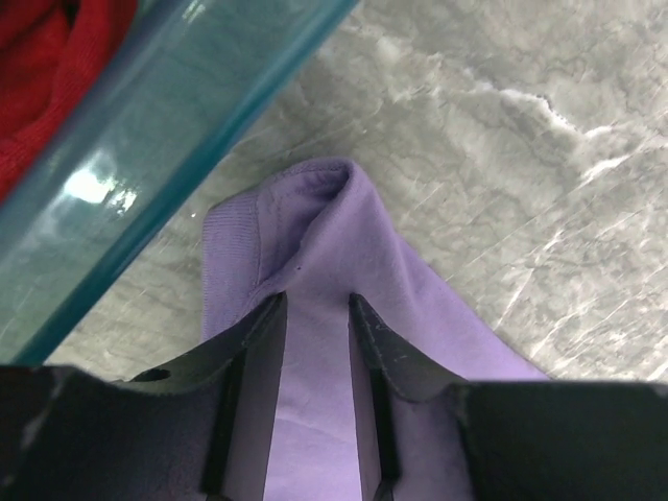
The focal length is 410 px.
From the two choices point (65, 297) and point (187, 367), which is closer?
point (187, 367)

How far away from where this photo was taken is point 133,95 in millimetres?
112

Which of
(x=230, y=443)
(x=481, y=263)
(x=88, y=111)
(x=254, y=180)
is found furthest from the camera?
(x=481, y=263)

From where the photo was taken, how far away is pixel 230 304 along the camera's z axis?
148mm

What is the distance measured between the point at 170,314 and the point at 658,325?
23.8 cm

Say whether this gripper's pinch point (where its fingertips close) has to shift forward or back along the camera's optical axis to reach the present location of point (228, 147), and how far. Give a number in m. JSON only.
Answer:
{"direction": "back", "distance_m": 0.024}

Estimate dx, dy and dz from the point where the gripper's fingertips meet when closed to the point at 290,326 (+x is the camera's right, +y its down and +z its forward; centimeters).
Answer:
(-1.1, 1.1, 1.1)

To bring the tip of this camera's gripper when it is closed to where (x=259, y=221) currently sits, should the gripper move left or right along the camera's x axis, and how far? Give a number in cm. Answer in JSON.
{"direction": "left", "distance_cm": 1.8}

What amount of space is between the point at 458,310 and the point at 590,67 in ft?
0.34

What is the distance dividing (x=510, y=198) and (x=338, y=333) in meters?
0.09

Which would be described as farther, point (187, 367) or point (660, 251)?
point (660, 251)

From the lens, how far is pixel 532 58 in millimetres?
136

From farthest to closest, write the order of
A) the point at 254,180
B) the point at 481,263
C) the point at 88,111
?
the point at 481,263 → the point at 254,180 → the point at 88,111

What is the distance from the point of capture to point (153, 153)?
0.400 ft

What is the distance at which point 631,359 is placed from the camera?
219 millimetres

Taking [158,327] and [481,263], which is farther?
[481,263]

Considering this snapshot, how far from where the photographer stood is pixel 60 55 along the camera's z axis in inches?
4.18

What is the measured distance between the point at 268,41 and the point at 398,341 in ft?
0.29

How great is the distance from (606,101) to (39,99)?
0.19 m

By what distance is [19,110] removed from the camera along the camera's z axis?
0.11 meters

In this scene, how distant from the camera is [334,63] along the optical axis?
0.403 ft

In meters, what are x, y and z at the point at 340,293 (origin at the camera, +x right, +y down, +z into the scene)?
(0.003, 0.016, 0.156)

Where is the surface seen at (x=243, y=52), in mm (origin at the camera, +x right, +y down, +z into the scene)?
(-25, -56, 113)

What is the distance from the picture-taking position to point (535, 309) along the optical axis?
0.19 m

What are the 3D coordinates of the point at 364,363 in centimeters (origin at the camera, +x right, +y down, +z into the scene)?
(0.7, 2.3, 8.6)

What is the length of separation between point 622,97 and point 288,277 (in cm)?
14.0

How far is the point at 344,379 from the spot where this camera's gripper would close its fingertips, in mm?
51
